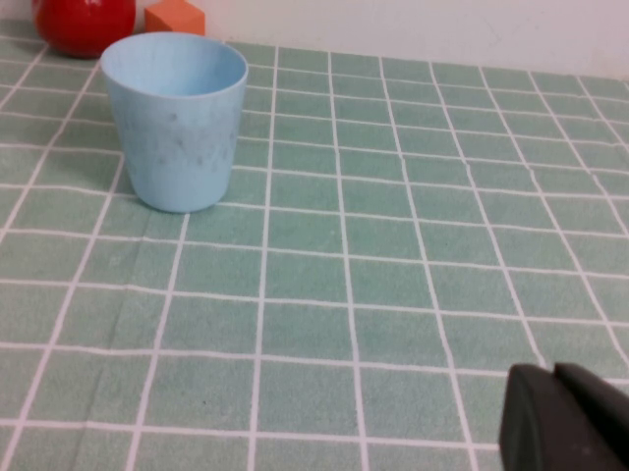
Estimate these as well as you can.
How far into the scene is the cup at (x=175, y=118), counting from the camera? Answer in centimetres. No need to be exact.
31 cm, roughly.
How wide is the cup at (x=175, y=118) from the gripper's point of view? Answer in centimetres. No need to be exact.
Close to 7 cm.
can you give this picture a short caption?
light blue cup on a green tiled surface
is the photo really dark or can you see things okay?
bright enough to see clearly
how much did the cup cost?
i can't tell what it cost from a photo.
